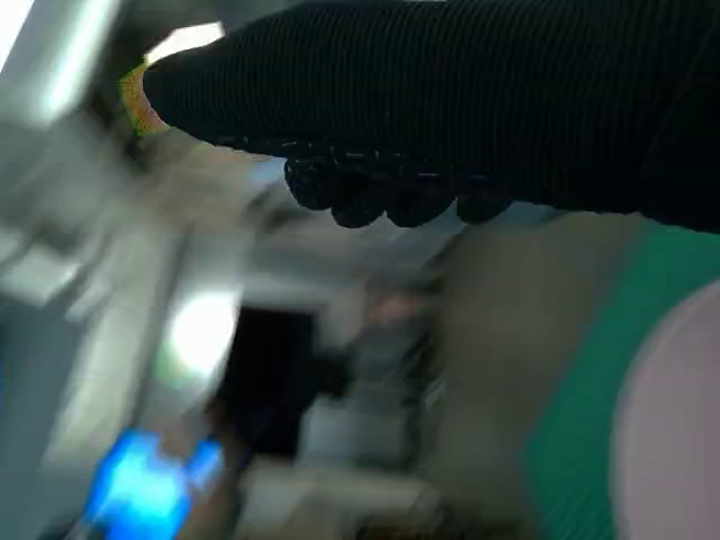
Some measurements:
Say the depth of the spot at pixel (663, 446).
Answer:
about 237 mm
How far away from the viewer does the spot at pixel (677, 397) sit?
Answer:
about 236 mm
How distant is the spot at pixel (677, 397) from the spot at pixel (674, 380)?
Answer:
about 10 mm
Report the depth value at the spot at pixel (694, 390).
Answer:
about 233 mm
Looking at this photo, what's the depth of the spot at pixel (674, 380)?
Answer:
about 235 mm
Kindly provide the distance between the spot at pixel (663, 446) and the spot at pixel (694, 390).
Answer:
about 33 mm
